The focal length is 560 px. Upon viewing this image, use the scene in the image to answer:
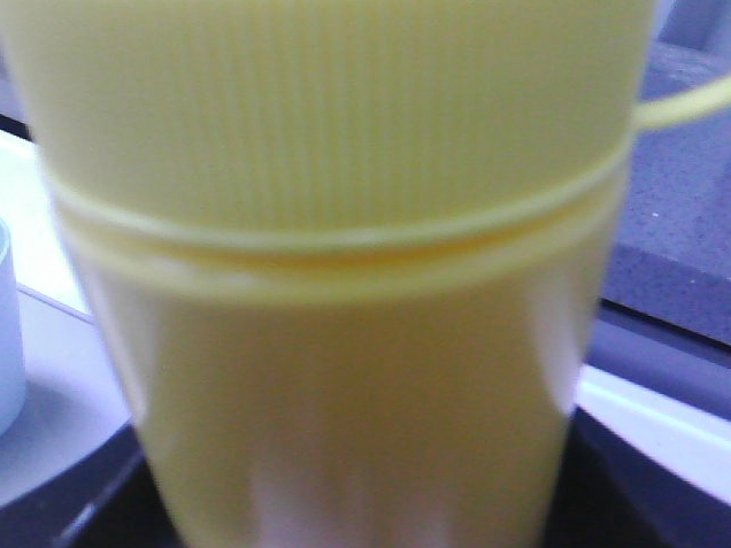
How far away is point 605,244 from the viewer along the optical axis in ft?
0.266

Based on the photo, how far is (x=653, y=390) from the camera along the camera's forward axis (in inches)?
14.79

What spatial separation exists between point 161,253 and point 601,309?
1.179 ft

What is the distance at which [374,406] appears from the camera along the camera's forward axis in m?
0.043

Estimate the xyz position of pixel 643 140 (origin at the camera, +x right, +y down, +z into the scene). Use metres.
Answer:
(0.223, -0.107, 0.457)

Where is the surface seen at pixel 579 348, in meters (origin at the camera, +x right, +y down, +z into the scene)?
(0.024, 0.008, 0.065)

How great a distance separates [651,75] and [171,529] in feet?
2.283

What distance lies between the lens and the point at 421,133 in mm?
45

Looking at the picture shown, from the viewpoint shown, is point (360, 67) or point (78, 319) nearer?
point (360, 67)

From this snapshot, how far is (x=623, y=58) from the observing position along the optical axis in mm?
72

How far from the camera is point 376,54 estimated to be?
4.1cm

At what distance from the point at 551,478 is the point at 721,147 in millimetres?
505

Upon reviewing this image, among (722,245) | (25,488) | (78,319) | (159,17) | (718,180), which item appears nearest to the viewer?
(159,17)

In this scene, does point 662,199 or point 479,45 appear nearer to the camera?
point 479,45

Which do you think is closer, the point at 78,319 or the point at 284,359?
the point at 284,359

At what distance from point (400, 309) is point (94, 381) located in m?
0.257

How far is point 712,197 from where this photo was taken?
1.275 ft

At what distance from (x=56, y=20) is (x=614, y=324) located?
0.374 m

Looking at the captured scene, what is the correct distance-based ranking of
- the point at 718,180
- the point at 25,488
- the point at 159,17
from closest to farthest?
the point at 159,17, the point at 25,488, the point at 718,180

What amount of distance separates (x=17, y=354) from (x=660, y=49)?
2.595ft

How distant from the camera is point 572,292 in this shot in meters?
0.062

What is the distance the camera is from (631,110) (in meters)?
0.081

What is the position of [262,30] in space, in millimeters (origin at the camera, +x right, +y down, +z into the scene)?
(-7, -17, 40)
